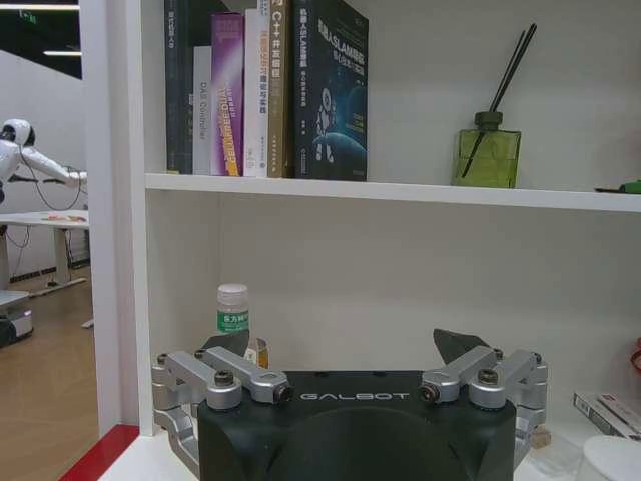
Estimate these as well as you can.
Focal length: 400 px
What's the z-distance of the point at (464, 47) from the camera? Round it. 0.60 meters
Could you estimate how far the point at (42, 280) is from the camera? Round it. 3.73 meters
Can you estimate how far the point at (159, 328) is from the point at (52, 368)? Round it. 2.17 meters
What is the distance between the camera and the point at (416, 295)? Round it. 0.67 meters
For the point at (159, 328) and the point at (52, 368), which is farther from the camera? the point at (52, 368)
